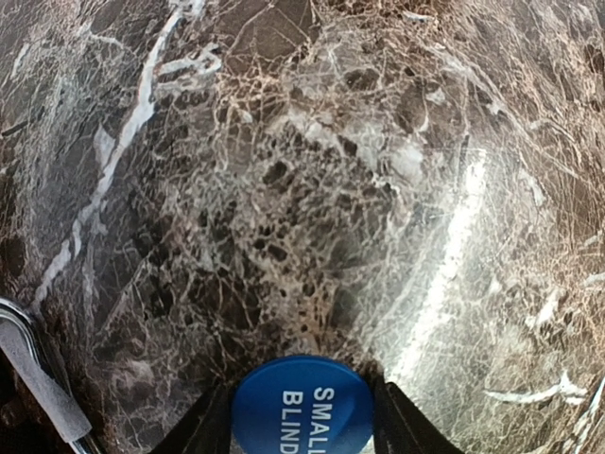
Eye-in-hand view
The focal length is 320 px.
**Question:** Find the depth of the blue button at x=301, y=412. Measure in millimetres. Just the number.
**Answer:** 90

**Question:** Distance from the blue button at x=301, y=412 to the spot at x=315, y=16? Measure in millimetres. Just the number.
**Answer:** 126

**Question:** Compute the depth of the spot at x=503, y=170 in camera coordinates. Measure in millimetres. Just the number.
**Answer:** 92

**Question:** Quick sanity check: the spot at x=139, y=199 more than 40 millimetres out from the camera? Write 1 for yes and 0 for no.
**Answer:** 1

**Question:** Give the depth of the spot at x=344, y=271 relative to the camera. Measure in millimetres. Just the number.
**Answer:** 94

